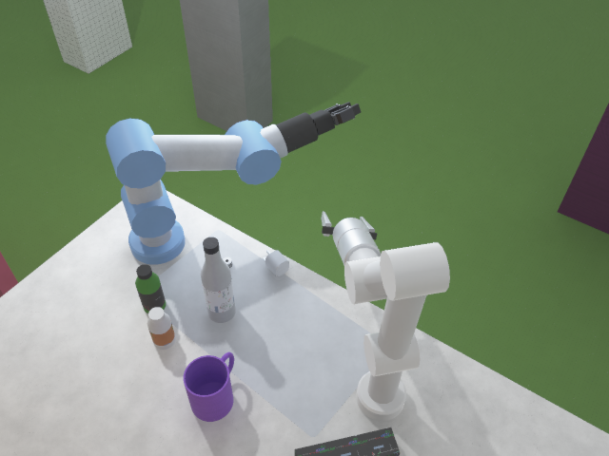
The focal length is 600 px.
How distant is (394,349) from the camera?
0.980 meters

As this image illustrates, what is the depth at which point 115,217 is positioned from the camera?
4.893ft

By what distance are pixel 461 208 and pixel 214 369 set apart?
5.919 ft

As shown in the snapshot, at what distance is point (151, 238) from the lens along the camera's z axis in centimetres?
136.2

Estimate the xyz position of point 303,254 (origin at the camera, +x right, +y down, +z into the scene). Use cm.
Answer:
(-0.6, 10.9, 250.6)

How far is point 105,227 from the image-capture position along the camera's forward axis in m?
1.468

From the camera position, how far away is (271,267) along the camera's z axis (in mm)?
1358

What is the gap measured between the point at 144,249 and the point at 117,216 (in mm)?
169

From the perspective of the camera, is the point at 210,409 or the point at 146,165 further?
the point at 146,165

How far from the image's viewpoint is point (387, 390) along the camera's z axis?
3.594 ft

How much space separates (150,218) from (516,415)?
0.840 m

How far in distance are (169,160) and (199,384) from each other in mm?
450

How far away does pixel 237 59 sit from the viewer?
8.669 feet

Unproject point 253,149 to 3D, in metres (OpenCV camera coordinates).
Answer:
(-0.106, -0.164, 1.260)

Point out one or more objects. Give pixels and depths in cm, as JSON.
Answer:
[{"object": "bottle", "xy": [161, 329], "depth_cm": 119.5}, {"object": "plug", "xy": [276, 263], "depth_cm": 134.7}]

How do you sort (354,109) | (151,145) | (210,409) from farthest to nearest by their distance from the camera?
(354,109), (151,145), (210,409)

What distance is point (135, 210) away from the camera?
1274mm

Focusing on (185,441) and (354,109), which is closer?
(185,441)
